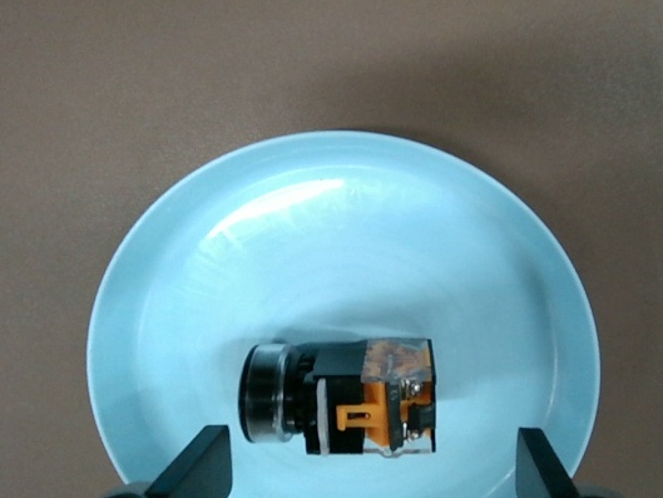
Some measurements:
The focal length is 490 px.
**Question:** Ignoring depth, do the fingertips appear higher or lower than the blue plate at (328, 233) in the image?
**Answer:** lower

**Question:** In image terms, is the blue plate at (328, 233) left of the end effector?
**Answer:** yes

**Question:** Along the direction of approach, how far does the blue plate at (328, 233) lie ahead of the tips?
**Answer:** 1.6 cm

